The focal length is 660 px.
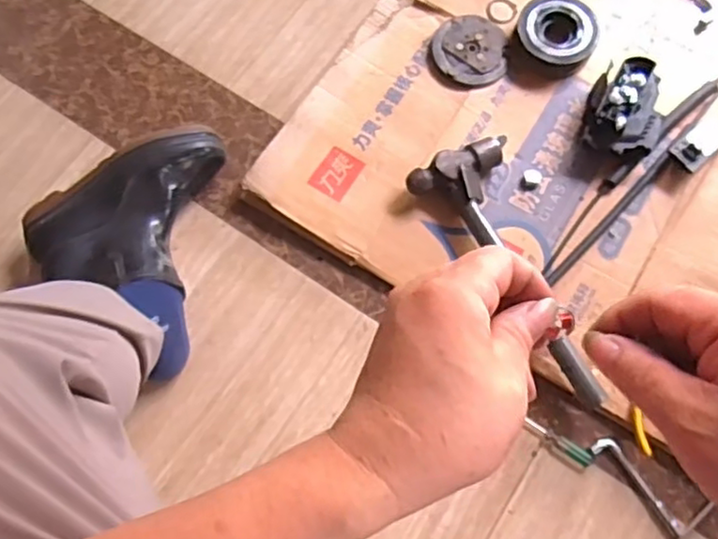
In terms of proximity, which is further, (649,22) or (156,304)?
(649,22)

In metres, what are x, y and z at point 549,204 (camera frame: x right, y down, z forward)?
(0.233, -0.080, 0.798)

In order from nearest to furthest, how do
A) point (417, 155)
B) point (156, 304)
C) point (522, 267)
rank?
point (522, 267) → point (156, 304) → point (417, 155)

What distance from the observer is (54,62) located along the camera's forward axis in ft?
3.00

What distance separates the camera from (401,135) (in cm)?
83.5

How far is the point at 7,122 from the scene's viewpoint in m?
0.89

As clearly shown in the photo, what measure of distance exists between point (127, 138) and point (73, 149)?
0.07 metres

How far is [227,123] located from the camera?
34.15 inches

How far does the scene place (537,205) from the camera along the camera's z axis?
799mm

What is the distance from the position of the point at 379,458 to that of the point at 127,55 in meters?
0.82

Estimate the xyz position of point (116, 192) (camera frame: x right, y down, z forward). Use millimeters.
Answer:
(-282, -90, 763)

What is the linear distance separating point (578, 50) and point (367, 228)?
1.167ft

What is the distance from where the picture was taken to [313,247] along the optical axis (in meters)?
0.79

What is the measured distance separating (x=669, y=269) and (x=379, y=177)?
359mm

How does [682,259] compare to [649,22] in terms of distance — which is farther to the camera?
[649,22]

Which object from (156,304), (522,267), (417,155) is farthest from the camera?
(417,155)

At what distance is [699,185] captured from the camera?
796 millimetres

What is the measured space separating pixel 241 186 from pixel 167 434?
0.30 metres

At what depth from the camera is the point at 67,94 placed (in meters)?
0.90

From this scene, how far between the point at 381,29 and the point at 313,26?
98 mm

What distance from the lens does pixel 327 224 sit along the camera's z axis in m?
0.79

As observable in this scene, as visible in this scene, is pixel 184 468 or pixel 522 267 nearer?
pixel 522 267

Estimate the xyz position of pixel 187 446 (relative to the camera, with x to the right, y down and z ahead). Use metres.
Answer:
(-0.190, 0.195, 0.734)
